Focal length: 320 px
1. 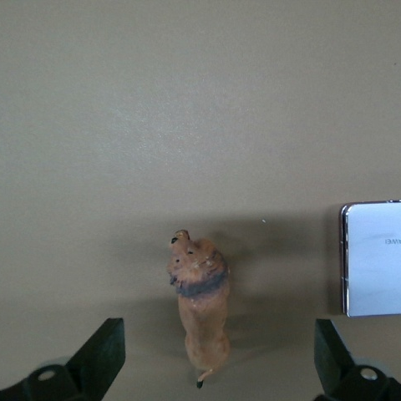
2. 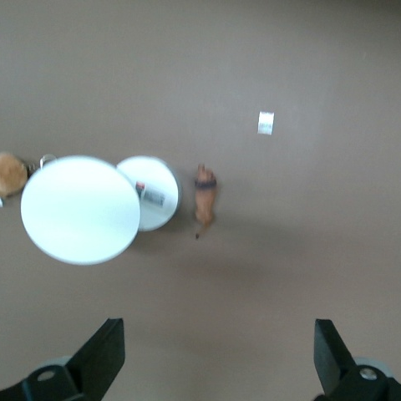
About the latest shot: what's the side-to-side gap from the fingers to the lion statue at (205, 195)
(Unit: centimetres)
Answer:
4.6 centimetres to the left, roughly.
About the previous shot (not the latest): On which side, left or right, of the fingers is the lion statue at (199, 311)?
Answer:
I'm going with left.
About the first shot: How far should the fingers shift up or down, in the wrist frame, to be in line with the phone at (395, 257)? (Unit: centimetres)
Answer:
Shift 1.6 centimetres up to line up.
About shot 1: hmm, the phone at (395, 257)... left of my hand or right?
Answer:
I'd say right.
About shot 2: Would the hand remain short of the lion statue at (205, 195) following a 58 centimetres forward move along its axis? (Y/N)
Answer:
N
